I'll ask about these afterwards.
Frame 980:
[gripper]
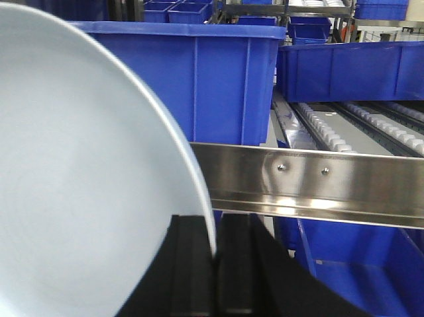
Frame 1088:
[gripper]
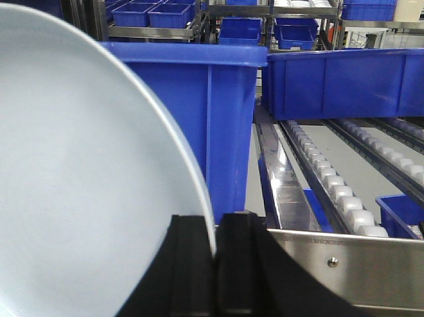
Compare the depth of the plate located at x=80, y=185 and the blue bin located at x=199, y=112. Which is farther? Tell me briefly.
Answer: Probably the blue bin.
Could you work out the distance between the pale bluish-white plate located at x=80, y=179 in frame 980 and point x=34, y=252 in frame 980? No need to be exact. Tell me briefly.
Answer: Just about 49 mm.
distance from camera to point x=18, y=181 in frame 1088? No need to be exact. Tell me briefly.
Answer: Roughly 146 mm from the viewpoint.
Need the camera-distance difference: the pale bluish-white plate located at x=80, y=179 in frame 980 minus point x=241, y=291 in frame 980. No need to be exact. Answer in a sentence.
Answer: Depth difference is 63 mm.
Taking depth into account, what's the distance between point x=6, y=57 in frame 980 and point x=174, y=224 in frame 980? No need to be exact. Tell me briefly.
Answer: Roughly 94 mm in a straight line.
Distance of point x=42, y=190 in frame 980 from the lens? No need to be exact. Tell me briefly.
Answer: Somewhere near 151 mm.
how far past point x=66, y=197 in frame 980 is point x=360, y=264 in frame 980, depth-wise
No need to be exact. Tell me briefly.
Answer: 1124 mm behind.
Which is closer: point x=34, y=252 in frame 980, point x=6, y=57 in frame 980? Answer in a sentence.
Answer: Point x=6, y=57 in frame 980 is nearer the lens.
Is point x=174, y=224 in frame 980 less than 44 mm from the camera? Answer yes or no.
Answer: no
